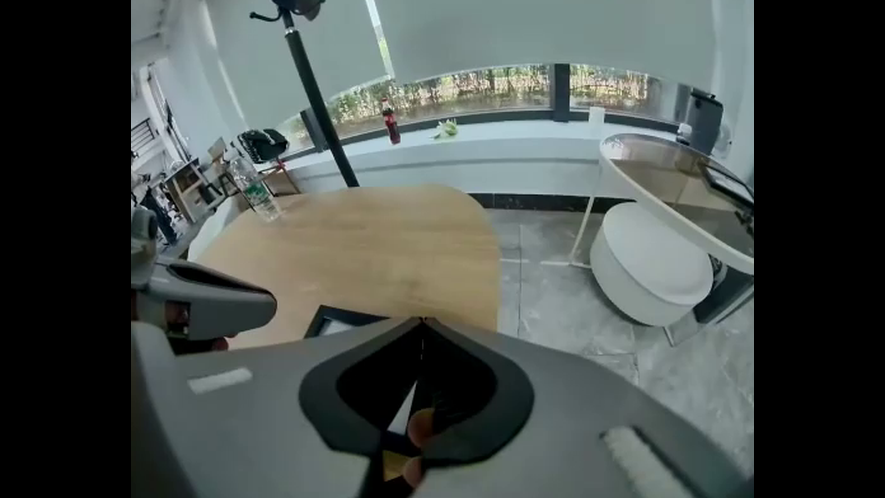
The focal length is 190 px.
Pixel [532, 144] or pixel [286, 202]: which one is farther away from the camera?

pixel [532, 144]

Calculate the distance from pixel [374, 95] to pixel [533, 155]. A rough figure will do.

1.01 metres

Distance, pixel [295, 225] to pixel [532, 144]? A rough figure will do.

0.86 metres

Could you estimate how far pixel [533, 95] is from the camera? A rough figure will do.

0.77 metres

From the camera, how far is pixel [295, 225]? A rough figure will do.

0.37 metres

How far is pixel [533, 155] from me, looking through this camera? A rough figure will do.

0.72 metres

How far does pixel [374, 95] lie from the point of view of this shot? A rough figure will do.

0.93 metres

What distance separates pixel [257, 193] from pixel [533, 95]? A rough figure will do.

1.23 metres

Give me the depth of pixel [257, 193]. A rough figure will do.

0.35 metres

